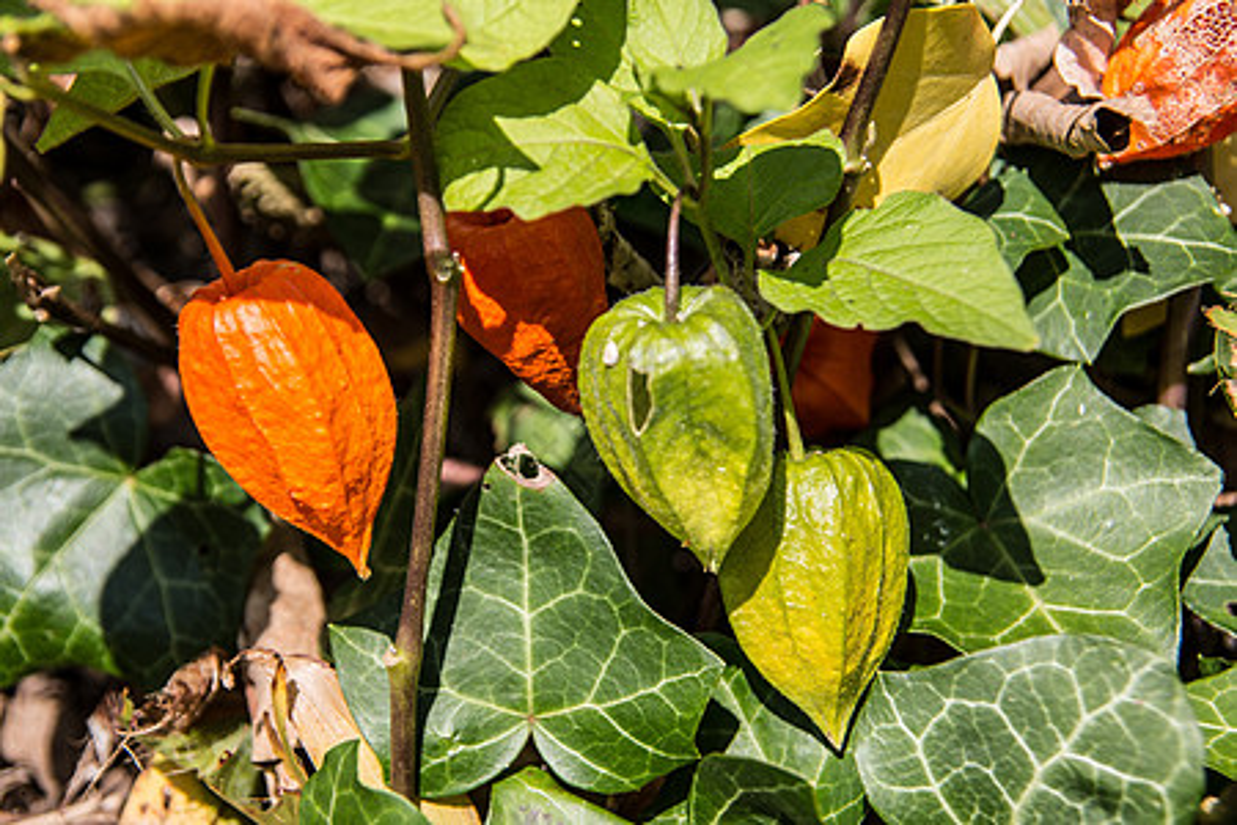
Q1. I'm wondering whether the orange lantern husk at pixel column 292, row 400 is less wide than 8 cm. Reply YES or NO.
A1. YES

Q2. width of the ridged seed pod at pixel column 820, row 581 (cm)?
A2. 3.0 cm

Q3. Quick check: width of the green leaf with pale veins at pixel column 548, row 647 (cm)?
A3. 5.9 cm

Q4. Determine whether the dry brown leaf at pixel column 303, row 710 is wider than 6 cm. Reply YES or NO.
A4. NO

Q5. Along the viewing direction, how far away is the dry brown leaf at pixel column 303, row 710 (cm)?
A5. 32.5 cm

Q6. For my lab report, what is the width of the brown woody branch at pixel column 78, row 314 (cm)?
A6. 0.4 cm

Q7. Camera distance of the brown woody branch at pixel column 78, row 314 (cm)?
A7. 36.2 cm

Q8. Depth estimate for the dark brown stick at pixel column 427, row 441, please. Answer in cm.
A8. 28.2 cm

